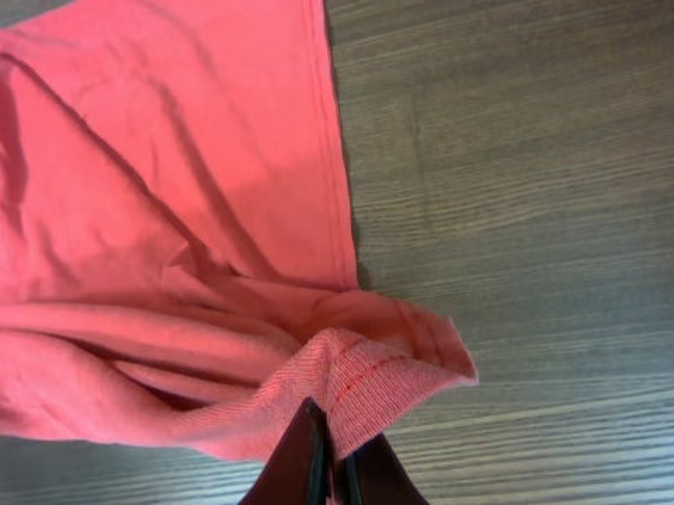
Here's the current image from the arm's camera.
Operator: What is the distance between the camera and the point at column 365, row 59 (centimetres)? Tell me briefly.
Robot: About 31.4 cm.
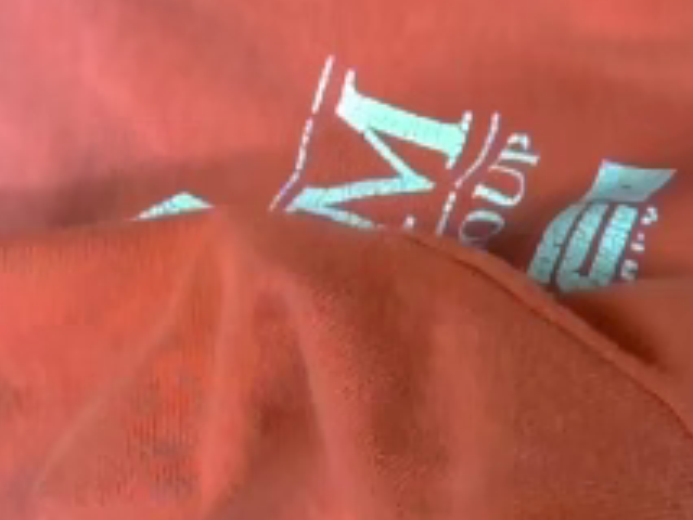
Operator: What is the distance between the camera and the point at column 538, row 56 (centimetres)? Tell me briefly.
Robot: About 17.7 cm.
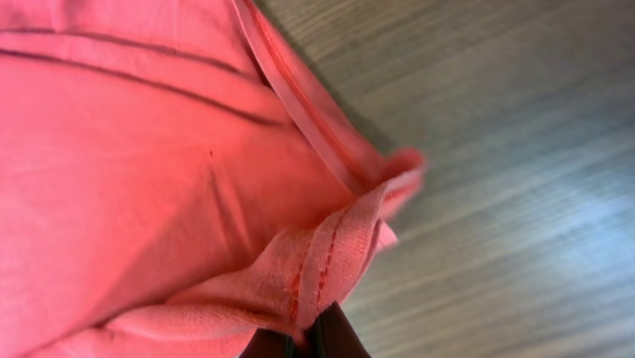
Operator: What is the distance between the camera and the point at column 617, row 201 (centimetres)? Tell me briefly.
Robot: About 19.7 cm.
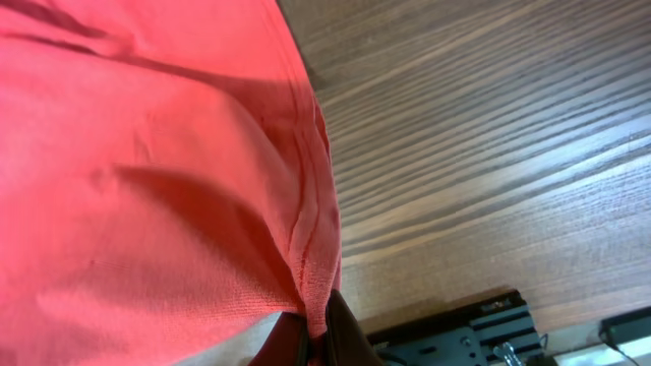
Operator: What is the distance between the camera and the point at column 574, row 107 (centimetres)? Tell me briefly.
Robot: About 24.3 cm.
